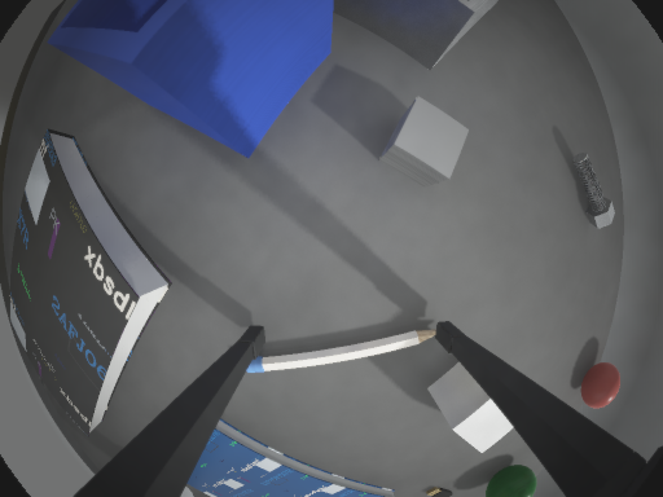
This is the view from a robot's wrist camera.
Q: how much the gripper must go left-right, up-down and front-back for touching the block at (425,144)?
A: Right 28 mm / up 90 mm / back 21 mm.
Q: How far is the book at (266,471) from the end effector fingertips?
A: 141 mm.
Q: Sideways move to line up with the block at (469,408), please.
A: Right 64 mm.
Q: Sideways, where's the bolt compared to the fingertips?
A: Right 198 mm.
Q: The gripper should point straight at the bin at (203,57). How far must it move in each in-plane direction?
A: Left 44 mm / up 101 mm.
Q: How far should you strafe to line up with the plug?
A: Right 105 mm.
Q: How far do I need to slide sideways to line up with the book at (86,282)?
A: Left 150 mm.
Q: How far do I shift left or right to line up with the pencil?
A: Left 6 mm.
